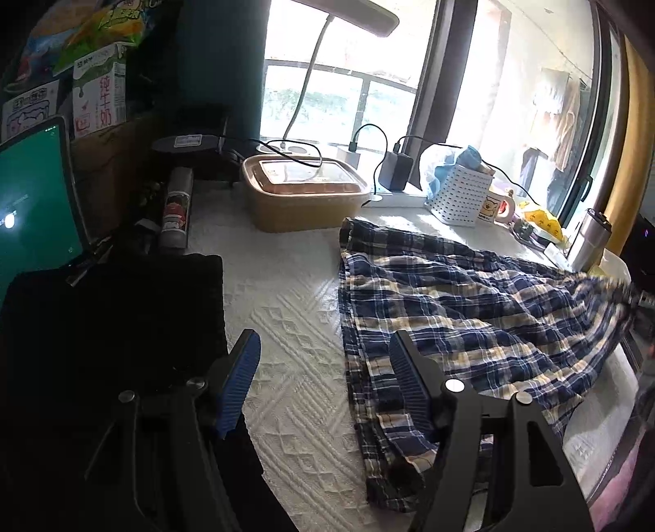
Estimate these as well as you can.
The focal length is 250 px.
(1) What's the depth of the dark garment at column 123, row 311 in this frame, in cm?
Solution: 13.7
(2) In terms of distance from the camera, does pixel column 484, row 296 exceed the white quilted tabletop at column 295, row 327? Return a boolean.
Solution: true
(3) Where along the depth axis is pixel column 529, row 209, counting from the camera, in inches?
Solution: 18.0
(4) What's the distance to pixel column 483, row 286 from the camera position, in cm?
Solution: 23.2
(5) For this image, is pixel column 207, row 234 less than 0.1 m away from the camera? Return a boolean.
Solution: false
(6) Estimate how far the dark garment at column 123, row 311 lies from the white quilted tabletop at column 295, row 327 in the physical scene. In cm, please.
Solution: 13.5
